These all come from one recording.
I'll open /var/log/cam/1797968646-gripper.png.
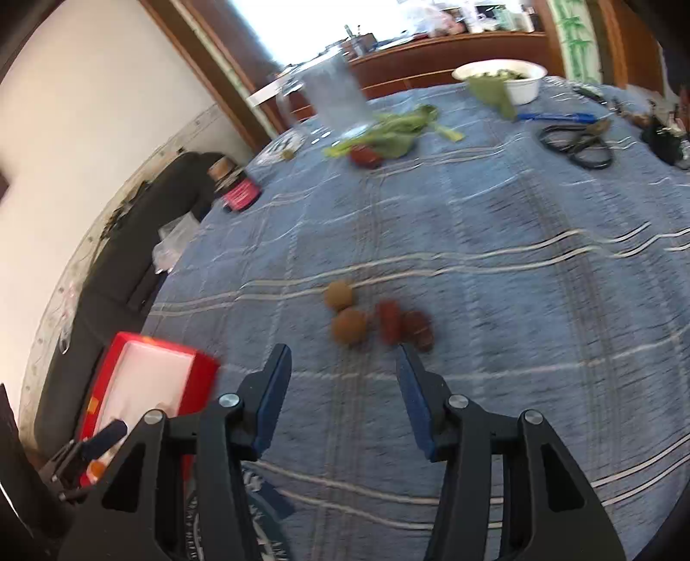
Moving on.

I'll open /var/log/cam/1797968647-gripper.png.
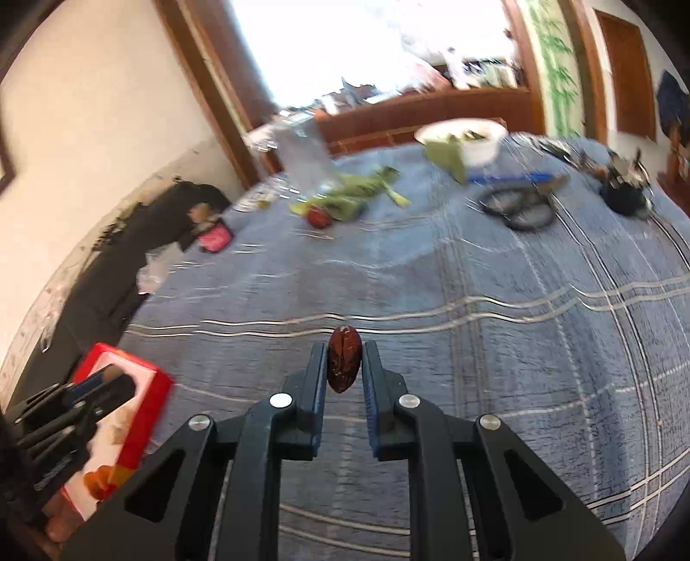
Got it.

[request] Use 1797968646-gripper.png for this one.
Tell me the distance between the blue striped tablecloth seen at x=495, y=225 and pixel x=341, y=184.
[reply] 181 mm
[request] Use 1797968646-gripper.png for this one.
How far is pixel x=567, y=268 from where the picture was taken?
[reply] 123 mm
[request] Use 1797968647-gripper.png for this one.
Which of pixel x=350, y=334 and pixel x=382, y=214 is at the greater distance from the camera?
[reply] pixel x=382, y=214
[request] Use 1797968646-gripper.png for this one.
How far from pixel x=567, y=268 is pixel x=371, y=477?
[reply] 173 mm
